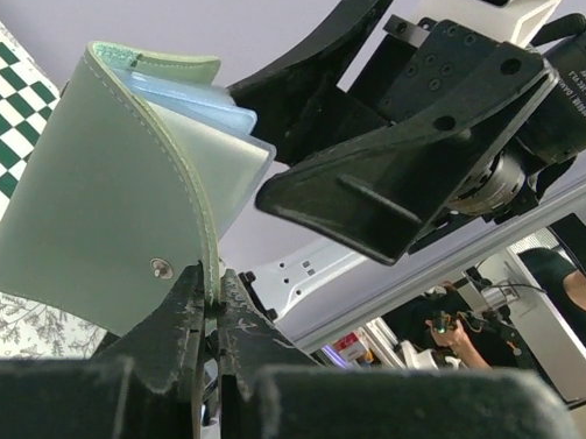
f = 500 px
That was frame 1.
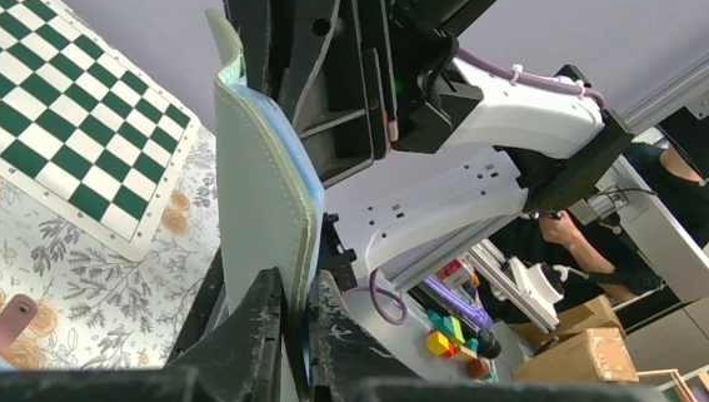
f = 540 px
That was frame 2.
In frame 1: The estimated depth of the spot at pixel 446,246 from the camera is 34 inches.
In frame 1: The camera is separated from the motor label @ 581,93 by 11 inches.
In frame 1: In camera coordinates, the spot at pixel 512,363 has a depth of 58 inches.
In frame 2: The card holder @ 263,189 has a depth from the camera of 5 inches.
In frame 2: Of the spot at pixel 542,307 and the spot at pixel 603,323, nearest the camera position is the spot at pixel 542,307.
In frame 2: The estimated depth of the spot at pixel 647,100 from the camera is 32 inches.
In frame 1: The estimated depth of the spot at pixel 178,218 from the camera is 5 inches.
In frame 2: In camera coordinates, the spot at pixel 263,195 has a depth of 5 inches.
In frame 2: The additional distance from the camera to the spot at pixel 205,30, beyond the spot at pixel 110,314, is 12 inches.
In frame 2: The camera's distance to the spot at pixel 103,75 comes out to 27 inches.
